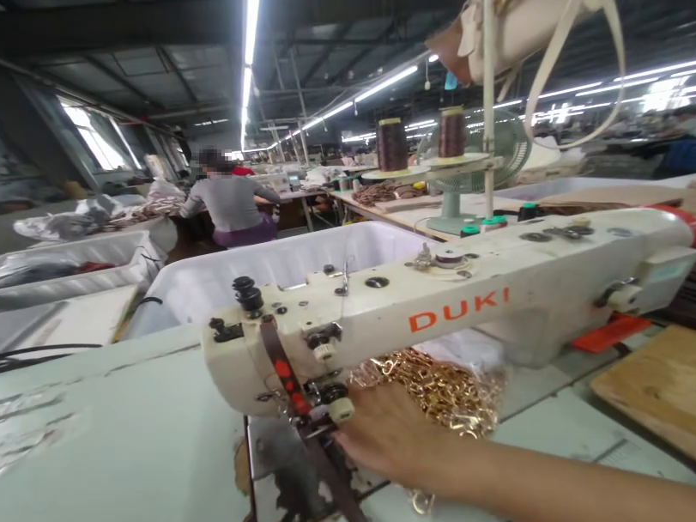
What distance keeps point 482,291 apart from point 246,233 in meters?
1.738

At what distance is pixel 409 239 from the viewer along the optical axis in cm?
114.3

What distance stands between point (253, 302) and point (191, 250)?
7.357 ft

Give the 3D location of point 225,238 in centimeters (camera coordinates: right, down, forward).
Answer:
(-83.4, -20.7, 175.9)

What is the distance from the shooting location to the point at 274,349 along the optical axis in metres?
0.156

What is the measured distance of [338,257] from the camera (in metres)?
1.294

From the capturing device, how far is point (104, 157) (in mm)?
7063

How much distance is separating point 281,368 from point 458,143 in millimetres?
554

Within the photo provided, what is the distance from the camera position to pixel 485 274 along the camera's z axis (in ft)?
0.795

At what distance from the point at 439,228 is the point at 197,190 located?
56.81 inches

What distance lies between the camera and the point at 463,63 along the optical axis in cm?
48.1

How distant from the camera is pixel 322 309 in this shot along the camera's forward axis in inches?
8.32

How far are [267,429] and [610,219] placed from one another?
0.529m

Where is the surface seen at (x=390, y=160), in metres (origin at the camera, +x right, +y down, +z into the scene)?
(0.076, -0.239, 0.460)

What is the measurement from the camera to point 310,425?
1.009 ft

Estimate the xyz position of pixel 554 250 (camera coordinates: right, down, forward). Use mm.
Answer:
(208, -15, 273)

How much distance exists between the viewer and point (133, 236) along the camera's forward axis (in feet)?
4.915
